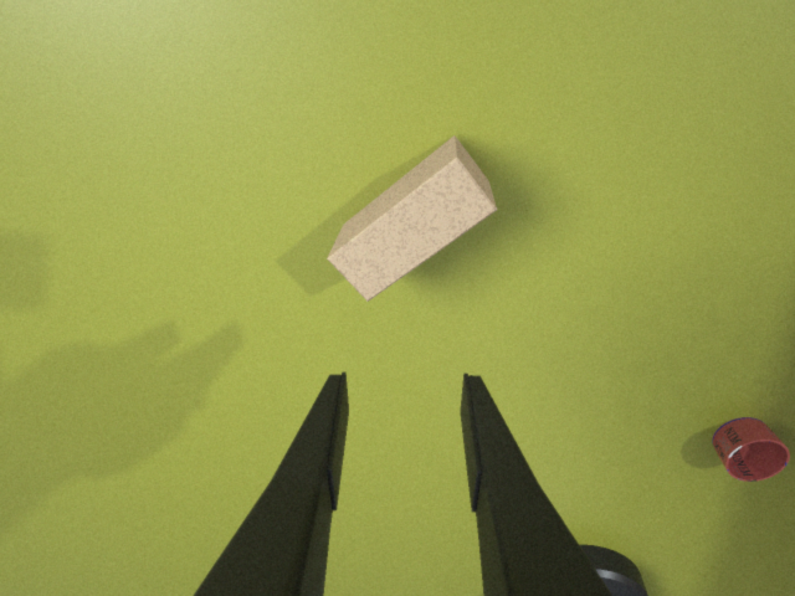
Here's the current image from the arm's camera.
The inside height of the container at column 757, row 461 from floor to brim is 0.014 m.
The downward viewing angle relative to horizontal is 61 deg.
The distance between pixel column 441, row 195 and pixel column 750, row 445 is 0.235 m.
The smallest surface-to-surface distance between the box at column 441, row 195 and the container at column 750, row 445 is 0.193 m.
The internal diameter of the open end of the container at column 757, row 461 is 0.029 m.
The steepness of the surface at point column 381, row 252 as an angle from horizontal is 0 deg.
